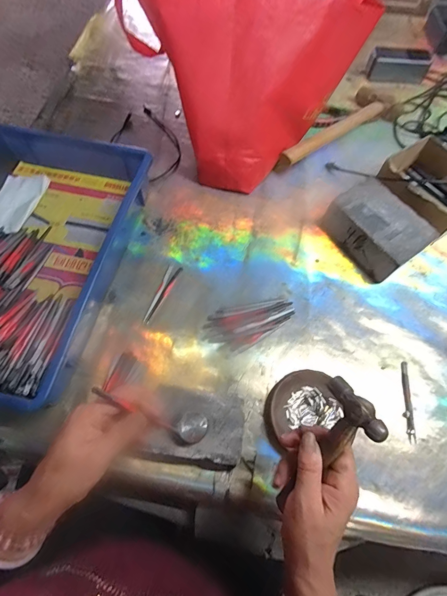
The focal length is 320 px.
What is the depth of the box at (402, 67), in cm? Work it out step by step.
Opposite edges: (366, 64), (429, 68)
Actual size parallel to the image plane ≈ 14.8 cm
Size in the image = √((429 - 366)² + (68 - 64)²) = 63 px
Depth = focal length × actual size / size in the image = 320 × 14.8 / 63 = 75.2 cm
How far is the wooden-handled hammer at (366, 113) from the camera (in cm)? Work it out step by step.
Opposite edges: (276, 164), (398, 103)
Actual size parallel to the image plane ≈ 27.6 cm
Size in the image = √((398 - 276)² + (164 - 103)²) = 136 px
Depth = focal length × actual size / size in the image = 320 × 27.6 / 136 = 64.9 cm
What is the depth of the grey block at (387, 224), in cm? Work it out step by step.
Opposite edges: (343, 192), (408, 260)
Actual size parallel to the image plane ≈ 15.6 cm
Size in the image = √((408 - 343)² + (260 - 192)²) = 94 px
Depth = focal length × actual size / size in the image = 320 × 15.6 / 94 = 53.1 cm
